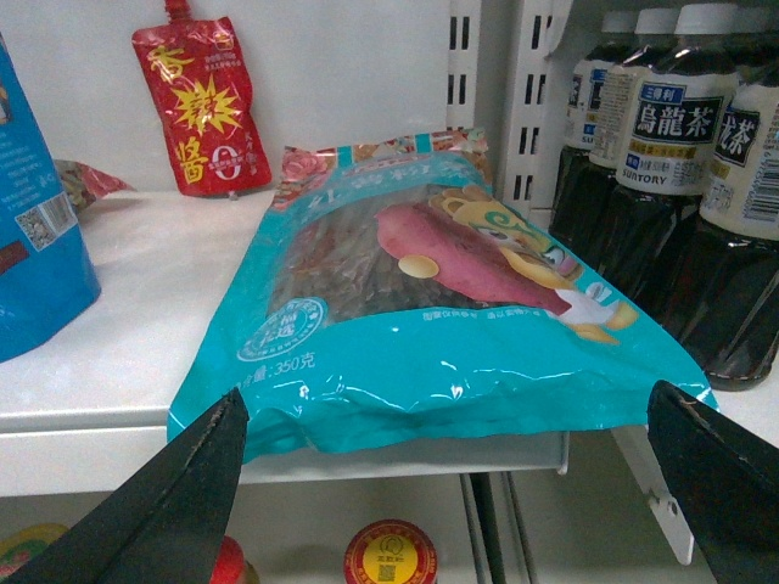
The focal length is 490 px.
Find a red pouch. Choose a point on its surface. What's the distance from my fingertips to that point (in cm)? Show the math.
Where the fingertips would meet: pixel (442, 414), depth ≈ 10.0 cm
Red pouch: pixel (201, 104), depth ≈ 44.5 cm
Ahead = object depth - fingertip depth = 44.5 - 10.0 = 34.5 cm
Right of the fingertips ≈ -18.9 cm
Down from the fingertips ≈ -20.6 cm
Total distance = √(ahead² + right² + down²) = √(34.5² + (-18.9)² + (-20.6)²) = 44.4 cm
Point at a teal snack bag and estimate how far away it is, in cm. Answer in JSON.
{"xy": [425, 304], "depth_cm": 21.2}
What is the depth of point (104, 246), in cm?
37.9
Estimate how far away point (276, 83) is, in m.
0.456
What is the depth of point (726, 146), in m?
0.264
